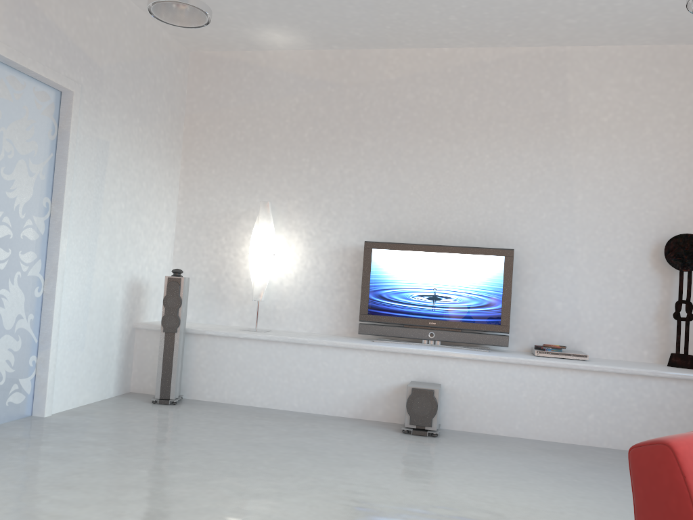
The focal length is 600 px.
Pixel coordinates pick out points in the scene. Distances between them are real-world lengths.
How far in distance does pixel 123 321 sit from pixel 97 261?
702 mm

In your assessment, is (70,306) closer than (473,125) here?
Yes

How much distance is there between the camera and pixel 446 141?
576 centimetres

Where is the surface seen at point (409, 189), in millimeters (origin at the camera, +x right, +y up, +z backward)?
(612, 678, -5808)

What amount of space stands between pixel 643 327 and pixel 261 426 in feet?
11.2

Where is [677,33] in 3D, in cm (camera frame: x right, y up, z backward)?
(285, 195, -517)

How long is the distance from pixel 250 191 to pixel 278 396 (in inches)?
83.0

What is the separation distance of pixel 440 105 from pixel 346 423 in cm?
310

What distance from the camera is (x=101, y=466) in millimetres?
3460

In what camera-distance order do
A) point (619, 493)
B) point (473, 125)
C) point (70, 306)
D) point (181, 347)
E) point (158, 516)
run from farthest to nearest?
point (473, 125) → point (181, 347) → point (70, 306) → point (619, 493) → point (158, 516)

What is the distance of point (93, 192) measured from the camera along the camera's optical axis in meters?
4.92

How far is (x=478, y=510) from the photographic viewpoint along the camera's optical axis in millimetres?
3189

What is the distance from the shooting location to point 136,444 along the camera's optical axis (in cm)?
395

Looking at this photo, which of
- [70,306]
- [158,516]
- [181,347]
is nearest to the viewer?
[158,516]

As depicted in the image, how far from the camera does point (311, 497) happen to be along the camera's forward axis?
3.20 m

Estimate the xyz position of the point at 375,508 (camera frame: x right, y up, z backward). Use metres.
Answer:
(0.15, -1.29, -3.10)

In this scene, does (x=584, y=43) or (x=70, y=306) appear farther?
(x=584, y=43)

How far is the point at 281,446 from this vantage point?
4149 millimetres

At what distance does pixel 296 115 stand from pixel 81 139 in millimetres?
2148

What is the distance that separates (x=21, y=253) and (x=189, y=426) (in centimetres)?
175

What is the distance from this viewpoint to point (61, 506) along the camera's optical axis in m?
2.85

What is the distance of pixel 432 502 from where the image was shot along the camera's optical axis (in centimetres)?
325

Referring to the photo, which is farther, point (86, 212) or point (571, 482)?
point (86, 212)
